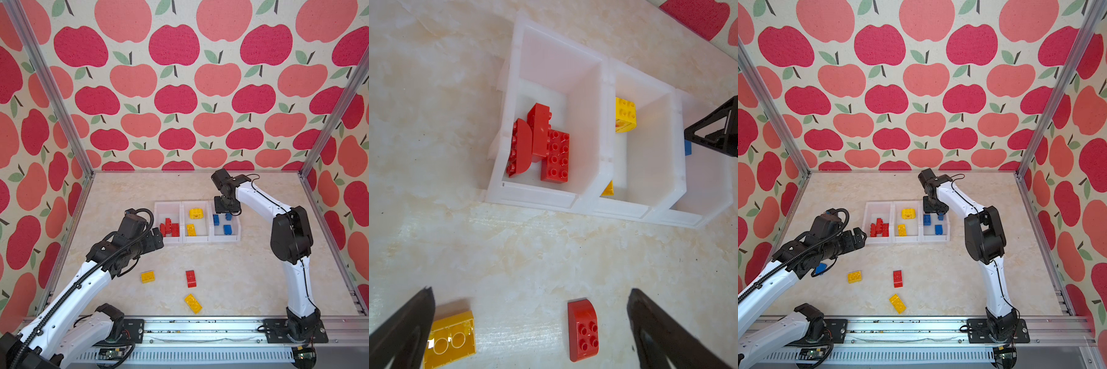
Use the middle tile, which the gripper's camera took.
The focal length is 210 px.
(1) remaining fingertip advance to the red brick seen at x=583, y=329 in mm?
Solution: approximately 91 mm
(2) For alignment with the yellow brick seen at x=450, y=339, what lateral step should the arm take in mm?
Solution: 77 mm to the left
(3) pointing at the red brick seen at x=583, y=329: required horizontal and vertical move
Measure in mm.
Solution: 67 mm to the right / 183 mm down
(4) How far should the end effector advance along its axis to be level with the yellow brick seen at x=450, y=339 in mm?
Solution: approximately 55 mm
